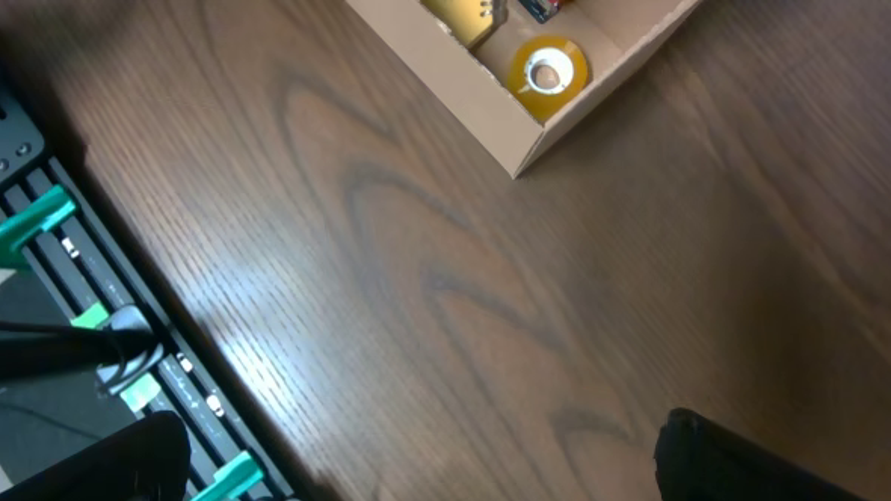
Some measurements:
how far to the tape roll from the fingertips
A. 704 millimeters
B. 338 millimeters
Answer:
B. 338 millimeters
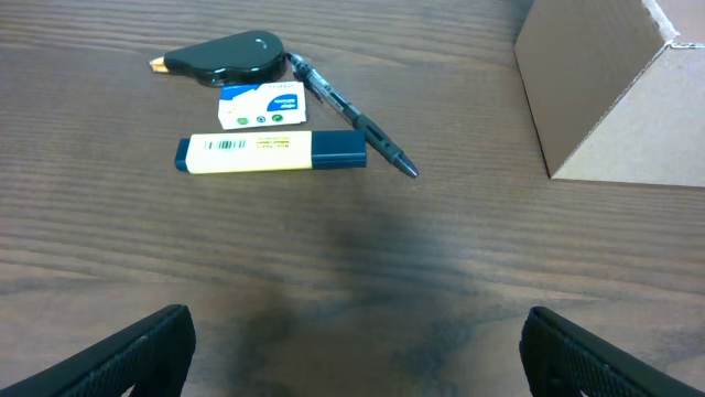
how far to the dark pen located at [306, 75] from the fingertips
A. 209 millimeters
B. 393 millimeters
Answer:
A. 209 millimeters
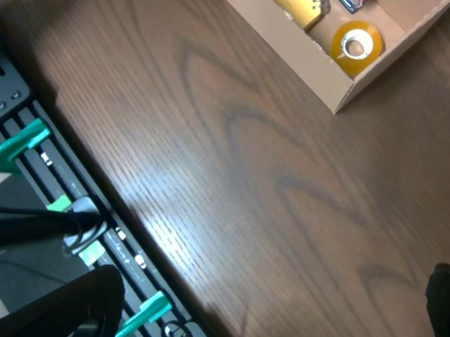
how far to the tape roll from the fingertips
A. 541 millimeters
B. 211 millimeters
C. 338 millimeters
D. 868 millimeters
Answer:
C. 338 millimeters
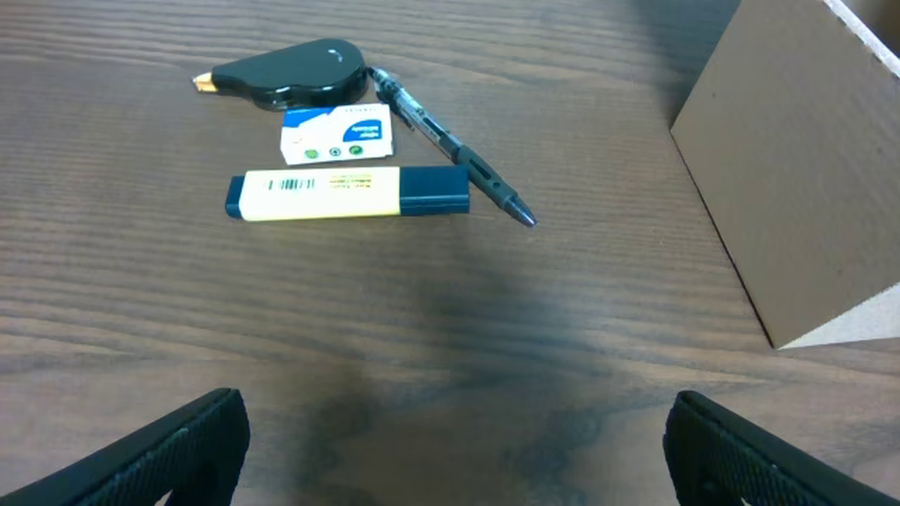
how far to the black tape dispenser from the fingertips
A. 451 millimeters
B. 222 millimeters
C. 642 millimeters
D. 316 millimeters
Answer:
B. 222 millimeters
